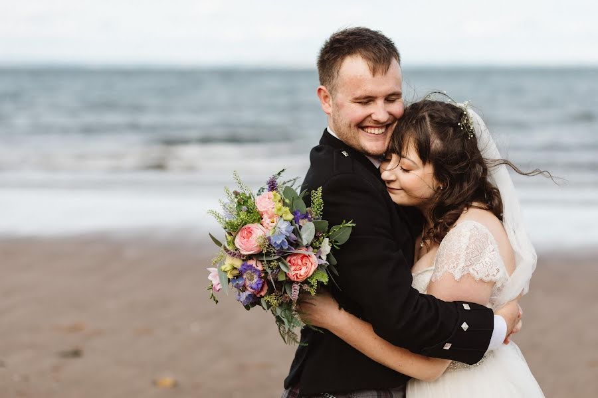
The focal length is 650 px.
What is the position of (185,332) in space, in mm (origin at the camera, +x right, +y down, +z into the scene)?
(-1147, 1348, 6590)

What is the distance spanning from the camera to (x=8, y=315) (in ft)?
22.5

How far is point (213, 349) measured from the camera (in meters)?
6.25

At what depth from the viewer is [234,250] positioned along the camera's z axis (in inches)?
101

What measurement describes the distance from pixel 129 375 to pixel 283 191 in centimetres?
376

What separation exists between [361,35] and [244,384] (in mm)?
3610

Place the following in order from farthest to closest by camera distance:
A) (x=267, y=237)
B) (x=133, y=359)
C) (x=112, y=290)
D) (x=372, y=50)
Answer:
(x=112, y=290) → (x=133, y=359) → (x=372, y=50) → (x=267, y=237)

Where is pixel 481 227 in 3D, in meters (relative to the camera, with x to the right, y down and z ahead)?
(0.80, 0.13, 2.87)

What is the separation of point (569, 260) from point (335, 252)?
6558mm

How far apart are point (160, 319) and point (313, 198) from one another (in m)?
4.68

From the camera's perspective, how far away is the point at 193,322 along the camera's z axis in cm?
681

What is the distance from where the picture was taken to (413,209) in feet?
10.8

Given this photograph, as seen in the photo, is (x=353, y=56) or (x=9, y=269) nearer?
(x=353, y=56)

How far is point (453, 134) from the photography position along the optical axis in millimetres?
2977

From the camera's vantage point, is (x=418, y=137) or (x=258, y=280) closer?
(x=258, y=280)

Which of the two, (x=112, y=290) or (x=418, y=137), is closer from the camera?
(x=418, y=137)

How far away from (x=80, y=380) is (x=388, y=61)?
162 inches

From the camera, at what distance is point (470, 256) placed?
278 centimetres

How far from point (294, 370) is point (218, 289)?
28.4 inches

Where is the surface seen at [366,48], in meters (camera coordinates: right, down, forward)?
(0.31, -0.69, 2.97)

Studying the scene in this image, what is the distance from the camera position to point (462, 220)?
295cm

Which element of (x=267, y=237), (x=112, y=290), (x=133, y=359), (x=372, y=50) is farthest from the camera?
(x=112, y=290)

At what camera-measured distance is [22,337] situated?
6.37 metres
